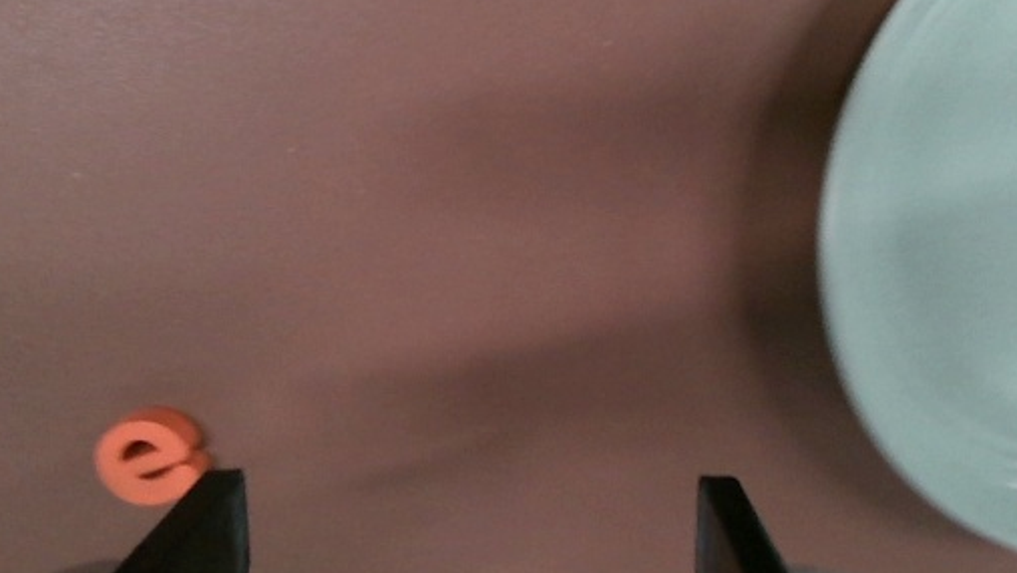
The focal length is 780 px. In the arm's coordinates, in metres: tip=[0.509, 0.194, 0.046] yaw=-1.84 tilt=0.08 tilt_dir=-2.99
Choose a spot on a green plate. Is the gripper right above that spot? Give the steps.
Green plate: at (995, 216)
Where the gripper would land: (482, 389)
Offset right in the picture ≈ 0.140 m
Offset up in the picture ≈ 0.046 m
Picture right, in the arm's axes = (cos(yaw), sin(yaw)) = (cos(-1.84), sin(-1.84)) = (-0.266, -0.964)
Picture up, in the arm's axes = (-sin(yaw), cos(yaw)) = (0.964, -0.266)
Move = offset right * picture right + offset up * picture up = 0.140 * (-0.266, -0.964) + 0.046 * (0.964, -0.266) = (0.007, -0.147) m
New position = tip + move = (0.509, 0.194) + (0.007, -0.147) = (0.516, 0.047) m
Length of the move = sqrt(0.007^2 + (-0.147)^2) = 0.147 m
Lined up (within 0.02 m)? 0.147 >= 0.02, so no
